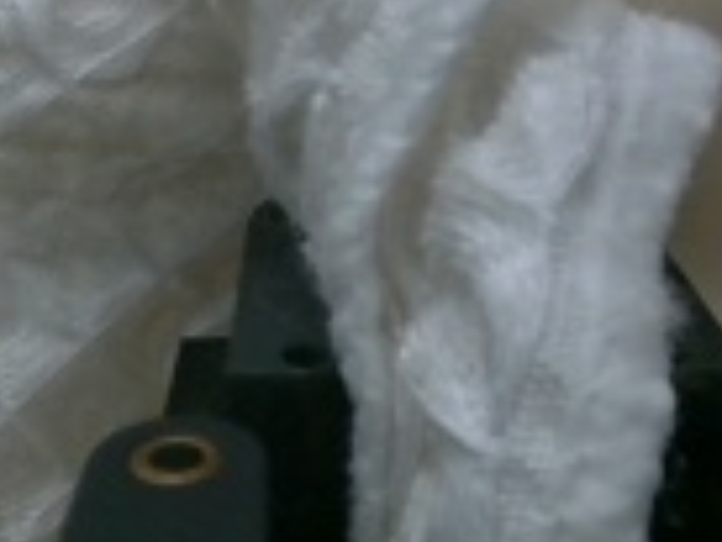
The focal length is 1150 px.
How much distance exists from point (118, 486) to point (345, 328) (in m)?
0.019

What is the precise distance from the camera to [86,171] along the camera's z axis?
0.316 ft

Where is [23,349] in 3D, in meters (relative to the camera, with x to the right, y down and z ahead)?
(-0.032, 0.007, 0.109)

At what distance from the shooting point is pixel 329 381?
79 millimetres

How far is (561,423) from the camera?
69 mm

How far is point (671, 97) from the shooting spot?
7.5 centimetres

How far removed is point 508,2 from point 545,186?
13 mm

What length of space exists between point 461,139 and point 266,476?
2.5 centimetres

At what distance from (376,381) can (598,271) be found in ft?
0.056

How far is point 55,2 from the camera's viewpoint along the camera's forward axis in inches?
3.47

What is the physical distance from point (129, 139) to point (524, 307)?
1.59 inches

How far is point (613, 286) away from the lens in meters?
0.071

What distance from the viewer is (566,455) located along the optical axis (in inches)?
2.71

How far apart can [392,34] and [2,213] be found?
4.1 centimetres

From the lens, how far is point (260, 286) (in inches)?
3.50

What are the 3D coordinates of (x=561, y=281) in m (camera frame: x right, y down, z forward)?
(0.012, 0.001, 0.071)

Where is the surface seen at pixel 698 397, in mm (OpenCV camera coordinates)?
(23, 9, 80)

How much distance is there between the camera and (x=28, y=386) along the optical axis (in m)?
0.112
